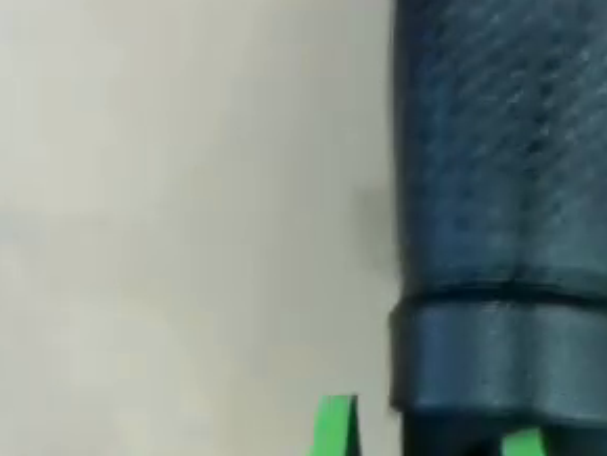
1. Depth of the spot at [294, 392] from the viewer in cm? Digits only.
27.2
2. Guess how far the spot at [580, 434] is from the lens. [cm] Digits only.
13.2
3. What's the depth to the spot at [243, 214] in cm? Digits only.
24.6
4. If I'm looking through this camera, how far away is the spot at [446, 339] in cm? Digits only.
14.2
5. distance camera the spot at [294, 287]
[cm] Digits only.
25.2
